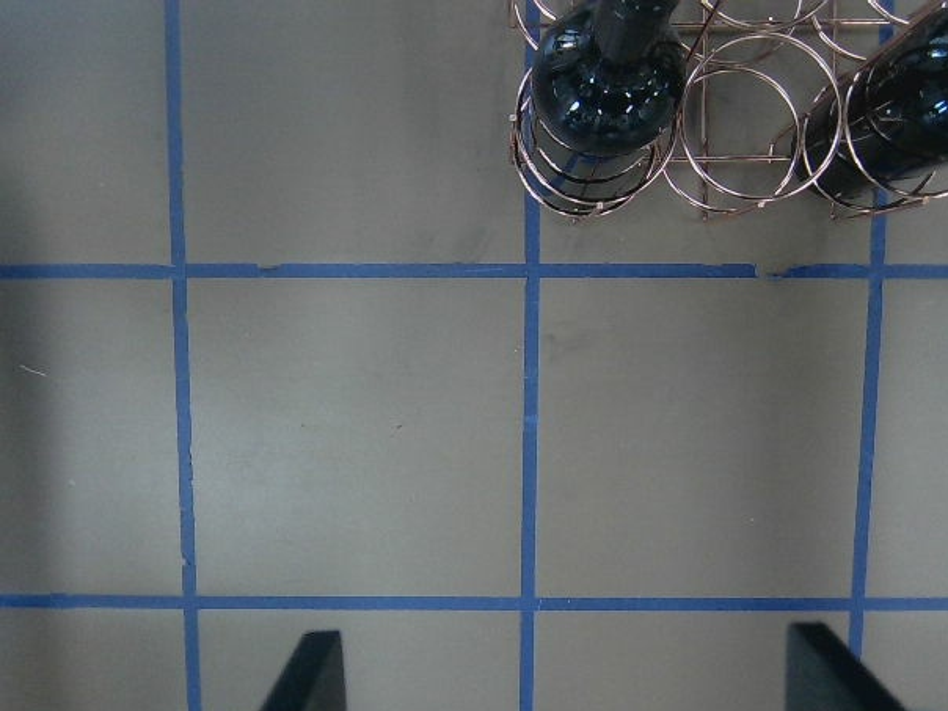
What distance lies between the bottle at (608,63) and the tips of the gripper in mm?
242 millimetres
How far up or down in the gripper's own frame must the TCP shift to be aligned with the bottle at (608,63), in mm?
up 172 millimetres
